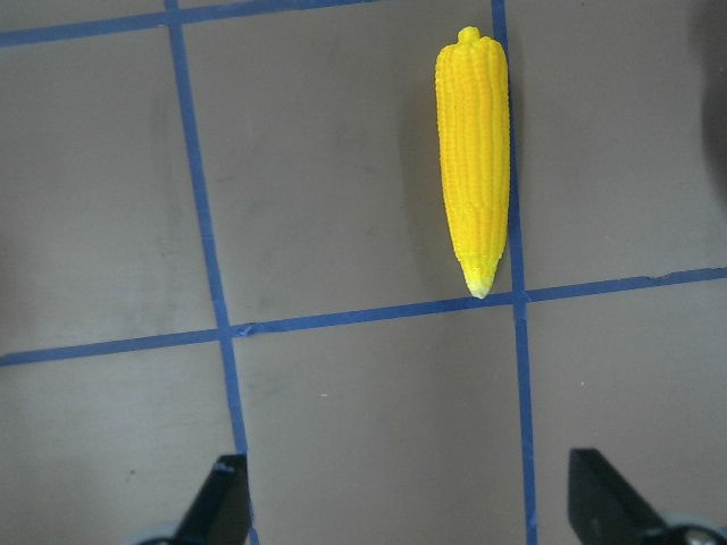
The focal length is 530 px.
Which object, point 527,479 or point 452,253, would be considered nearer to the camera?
point 452,253

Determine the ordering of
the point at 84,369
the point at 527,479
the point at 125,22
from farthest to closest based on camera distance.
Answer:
the point at 527,479
the point at 84,369
the point at 125,22

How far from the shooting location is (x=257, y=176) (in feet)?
1.300

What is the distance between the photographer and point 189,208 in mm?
399

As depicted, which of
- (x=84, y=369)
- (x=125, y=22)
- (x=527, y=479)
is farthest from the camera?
(x=527, y=479)

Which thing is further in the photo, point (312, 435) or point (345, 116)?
point (312, 435)

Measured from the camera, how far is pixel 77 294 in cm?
40.8

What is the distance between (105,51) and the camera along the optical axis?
37.7cm

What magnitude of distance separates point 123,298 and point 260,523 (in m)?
0.222

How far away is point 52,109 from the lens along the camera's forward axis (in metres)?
0.383

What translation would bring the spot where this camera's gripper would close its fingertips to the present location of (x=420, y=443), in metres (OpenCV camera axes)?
(0.035, 0.084, 0.281)

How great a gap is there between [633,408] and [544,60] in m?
0.290

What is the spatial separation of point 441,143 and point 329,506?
312mm

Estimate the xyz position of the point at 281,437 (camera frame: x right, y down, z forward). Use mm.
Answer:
(-69, 135, 436)

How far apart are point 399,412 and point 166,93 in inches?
12.01

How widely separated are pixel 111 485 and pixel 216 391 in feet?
0.403

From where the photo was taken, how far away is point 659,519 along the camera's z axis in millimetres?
112

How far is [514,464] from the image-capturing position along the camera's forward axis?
0.448m

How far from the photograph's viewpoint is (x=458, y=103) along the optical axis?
351 millimetres

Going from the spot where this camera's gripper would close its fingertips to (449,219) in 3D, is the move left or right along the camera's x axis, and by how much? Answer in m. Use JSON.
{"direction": "right", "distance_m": 0.049}

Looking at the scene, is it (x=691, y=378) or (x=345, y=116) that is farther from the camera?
(x=691, y=378)

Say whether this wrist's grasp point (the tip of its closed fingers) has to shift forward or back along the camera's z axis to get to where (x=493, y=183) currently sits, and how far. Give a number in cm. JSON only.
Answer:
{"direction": "forward", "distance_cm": 20.0}

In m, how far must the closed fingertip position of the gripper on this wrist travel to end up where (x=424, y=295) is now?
0.263

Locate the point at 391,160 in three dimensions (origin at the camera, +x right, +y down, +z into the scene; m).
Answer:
(0.020, -0.086, 0.397)

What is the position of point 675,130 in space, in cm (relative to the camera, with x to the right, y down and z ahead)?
(23.6, -11.0, 40.0)

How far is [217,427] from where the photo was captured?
432mm

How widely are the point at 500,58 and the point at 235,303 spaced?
26.1 centimetres
